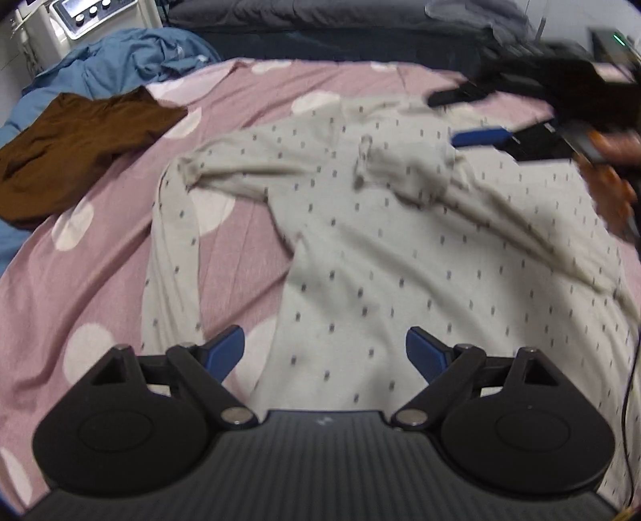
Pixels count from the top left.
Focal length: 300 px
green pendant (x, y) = can't see any green pendant
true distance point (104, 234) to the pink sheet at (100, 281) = 6.1 cm
